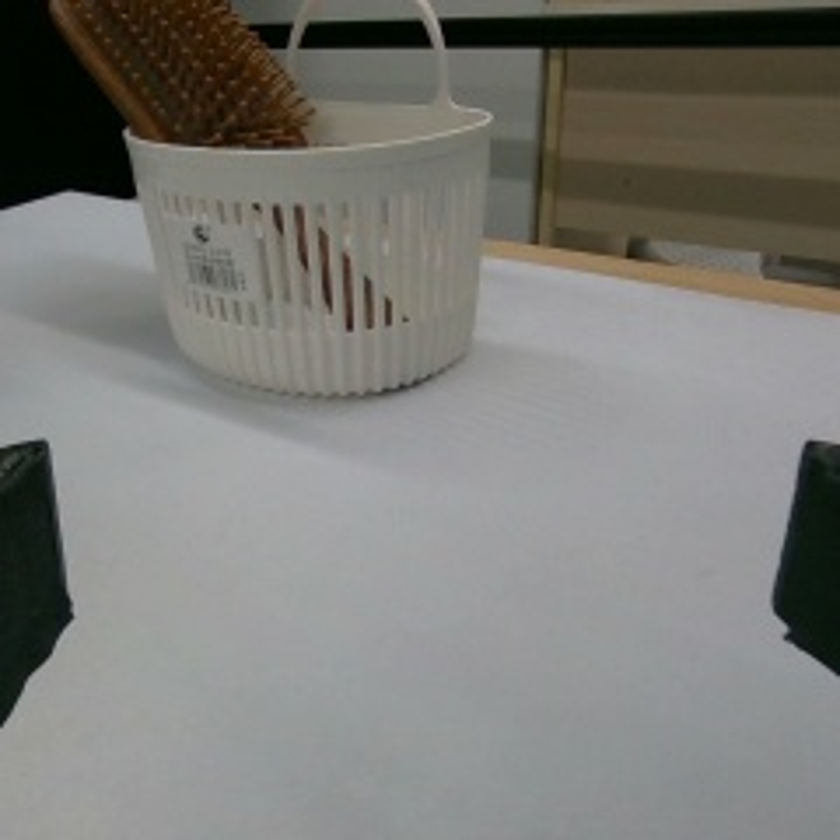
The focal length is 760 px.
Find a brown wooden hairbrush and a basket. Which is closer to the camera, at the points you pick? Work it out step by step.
Brown wooden hairbrush: at (176, 61), depth ~ 32.4 cm
Basket: at (316, 239), depth ~ 27.9 cm
Comparison: 27.9 < 32.4
Answer: basket
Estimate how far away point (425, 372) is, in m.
0.323
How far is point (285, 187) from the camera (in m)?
0.267
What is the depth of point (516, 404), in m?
0.308
